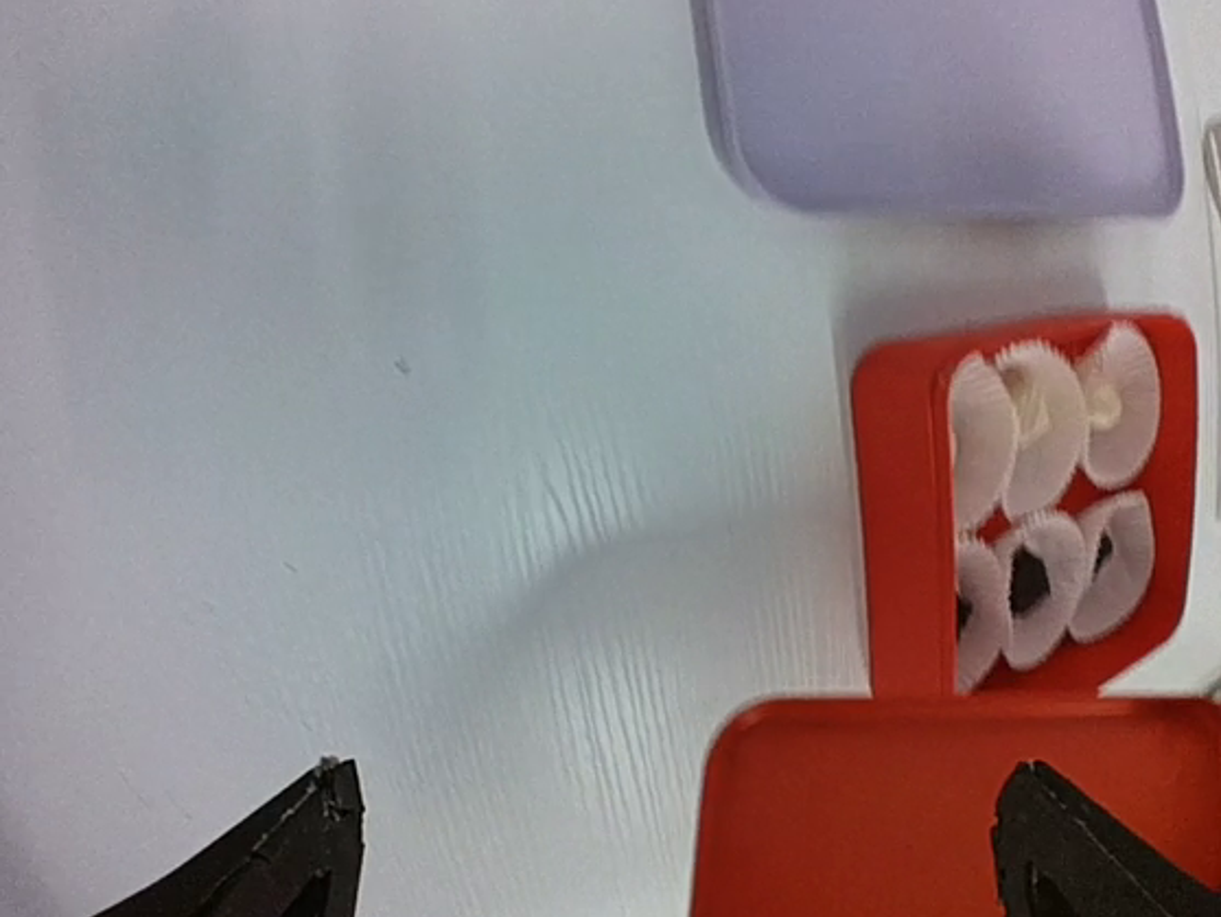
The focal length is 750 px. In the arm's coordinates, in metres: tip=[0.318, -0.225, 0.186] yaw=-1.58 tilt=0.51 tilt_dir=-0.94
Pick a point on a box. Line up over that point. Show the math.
Box: at (880, 500)
Where the gripper would land: (471, 516)
Gap right in the picture ≈ 0.162 m
Gap up in the picture ≈ -0.005 m (as if seen from straight overhead; perspective puts the point's pixel above the landing spot)
Picture right, in the arm's axes = (cos(yaw), sin(yaw)) = (cos(-1.58), sin(-1.58)) = (-0.009, -1.000)
Picture up, in the arm's axes = (-sin(yaw), cos(yaw)) = (1.000, -0.009)
Move = gap right × picture right + gap up × picture up = 0.162 × (-0.009, -1.000) + (-0.005) × (1.000, -0.009) = (-0.006, -0.162) m
Target = tip + move = (0.318, -0.225) + (-0.006, -0.162) = (0.312, -0.387) m
Length of the move = √((-0.006)² + (-0.162)²) = 0.162 m
Lined up to begin with (within 0.02 m)? 0.162 ≥ 0.02, so no
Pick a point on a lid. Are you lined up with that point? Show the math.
Lid: at (942, 848)
Where the gripper would land: (471, 516)
Gap right in the picture ≈ 0.101 m
Gap up in the picture ≈ -0.078 m
Picture right, in the arm's axes = (cos(yaw), sin(yaw)) = (cos(-1.58), sin(-1.58)) = (-0.009, -1.000)
Picture up, in the arm's axes = (-sin(yaw), cos(yaw)) = (1.000, -0.009)
Move = gap right × picture right + gap up × picture up = 0.101 × (-0.009, -1.000) + (-0.078) × (1.000, -0.009) = (-0.079, -0.100) m
Target = tip + move = (0.318, -0.225) + (-0.079, -0.100) = (0.239, -0.325) m
Length of the move = √((-0.079)² + (-0.100)²) = 0.127 m
Lined up (within 0.02 m)? 0.127 ≥ 0.02, so no
